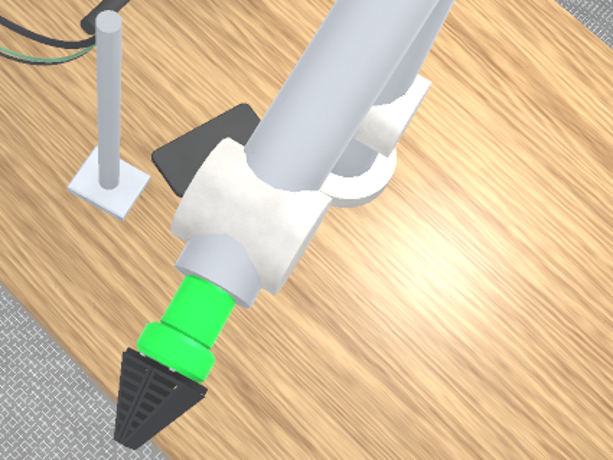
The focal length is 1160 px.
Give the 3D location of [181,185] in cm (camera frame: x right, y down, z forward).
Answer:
(-15.1, -5.4, 139.8)

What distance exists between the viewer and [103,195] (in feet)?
4.494

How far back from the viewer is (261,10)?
4.984 feet

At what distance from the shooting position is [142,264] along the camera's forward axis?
1360 mm

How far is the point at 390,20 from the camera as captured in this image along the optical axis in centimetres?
96.0

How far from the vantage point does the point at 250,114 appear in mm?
1449

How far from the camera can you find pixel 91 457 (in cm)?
214.4

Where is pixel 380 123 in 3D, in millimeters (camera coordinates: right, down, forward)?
(79, -115, 1254)

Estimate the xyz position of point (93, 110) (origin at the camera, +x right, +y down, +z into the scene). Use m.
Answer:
(-0.264, -0.148, 1.427)

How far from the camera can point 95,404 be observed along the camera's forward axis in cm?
218.2

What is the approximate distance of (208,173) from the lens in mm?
959

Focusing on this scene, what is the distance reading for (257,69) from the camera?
1484 millimetres
